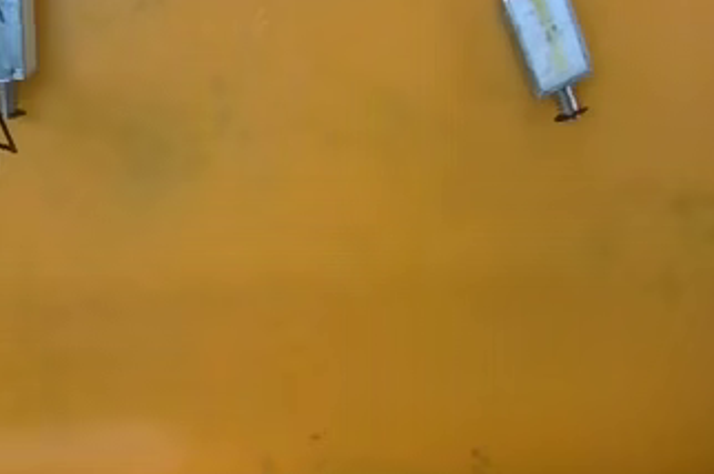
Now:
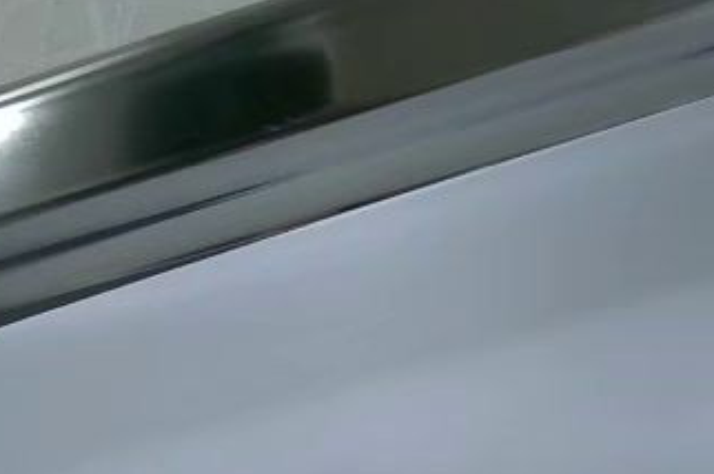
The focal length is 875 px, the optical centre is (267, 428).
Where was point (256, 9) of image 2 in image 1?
out of view
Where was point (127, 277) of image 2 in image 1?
out of view
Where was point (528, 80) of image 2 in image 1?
out of view
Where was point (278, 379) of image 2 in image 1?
out of view
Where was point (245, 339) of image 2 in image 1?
out of view
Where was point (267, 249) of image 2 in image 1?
out of view
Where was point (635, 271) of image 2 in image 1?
out of view
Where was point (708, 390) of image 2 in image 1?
out of view
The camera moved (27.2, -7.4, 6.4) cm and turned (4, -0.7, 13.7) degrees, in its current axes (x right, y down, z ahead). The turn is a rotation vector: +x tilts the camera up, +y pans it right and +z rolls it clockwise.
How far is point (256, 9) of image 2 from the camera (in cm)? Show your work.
In image 1: out of view, so can't triangulate
Depth ≈ 8.3 cm
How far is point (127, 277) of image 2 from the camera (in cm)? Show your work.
In image 1: out of view, so can't triangulate
Depth ≈ 11.8 cm
